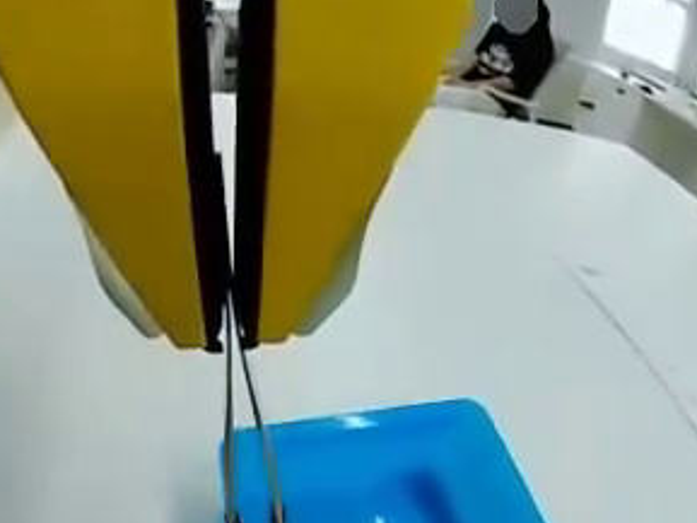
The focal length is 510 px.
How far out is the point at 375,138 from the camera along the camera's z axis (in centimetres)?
5.4

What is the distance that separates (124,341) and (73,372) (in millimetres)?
40

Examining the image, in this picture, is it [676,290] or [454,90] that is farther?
[454,90]

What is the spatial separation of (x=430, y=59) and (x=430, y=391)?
0.27m

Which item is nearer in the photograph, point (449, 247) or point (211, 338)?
point (211, 338)

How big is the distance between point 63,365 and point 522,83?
7.611 feet

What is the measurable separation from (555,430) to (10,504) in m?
0.31

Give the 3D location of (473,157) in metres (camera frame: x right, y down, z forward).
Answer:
(0.175, -0.145, 0.684)

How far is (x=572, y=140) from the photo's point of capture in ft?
3.04

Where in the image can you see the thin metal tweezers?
(242,439)

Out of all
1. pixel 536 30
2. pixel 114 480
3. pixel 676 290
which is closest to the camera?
pixel 114 480

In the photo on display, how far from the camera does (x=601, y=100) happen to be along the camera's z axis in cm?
306.4

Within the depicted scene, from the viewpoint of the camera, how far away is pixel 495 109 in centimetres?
212.8

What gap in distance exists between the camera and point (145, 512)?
0.655 ft

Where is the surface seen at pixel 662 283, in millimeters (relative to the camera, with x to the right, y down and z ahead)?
(356, 12, 498)

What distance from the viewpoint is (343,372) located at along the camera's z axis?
0.992ft

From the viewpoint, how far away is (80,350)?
0.900ft

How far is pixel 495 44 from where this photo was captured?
2155 mm
